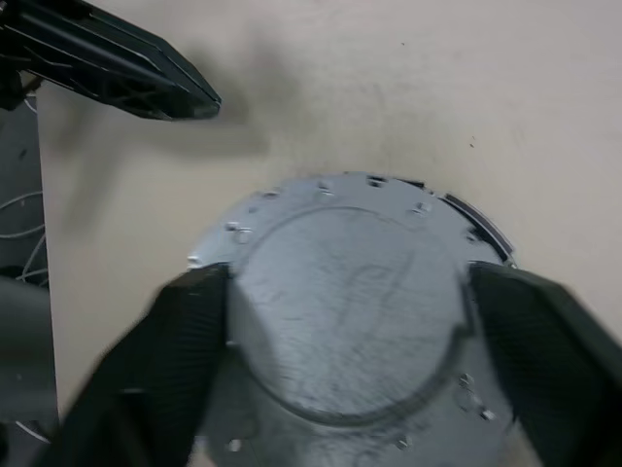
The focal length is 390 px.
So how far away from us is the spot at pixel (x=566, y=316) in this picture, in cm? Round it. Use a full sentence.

The z-distance from the camera to the spot at pixel (x=566, y=316) is 7 centimeters.

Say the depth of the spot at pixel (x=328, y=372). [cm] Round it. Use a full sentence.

Looking through the camera, the spot at pixel (x=328, y=372) is about 9 centimeters away.

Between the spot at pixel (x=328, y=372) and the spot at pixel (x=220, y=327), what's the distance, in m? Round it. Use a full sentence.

Between the spot at pixel (x=328, y=372) and the spot at pixel (x=220, y=327), the distance is 0.03 meters.

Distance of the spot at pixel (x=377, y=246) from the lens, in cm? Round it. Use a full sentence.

The estimated depth of the spot at pixel (x=377, y=246) from the camera is 10 centimeters.

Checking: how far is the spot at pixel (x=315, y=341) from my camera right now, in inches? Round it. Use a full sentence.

The distance from the camera to the spot at pixel (x=315, y=341) is 4 inches.

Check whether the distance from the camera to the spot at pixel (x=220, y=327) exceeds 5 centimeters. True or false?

true

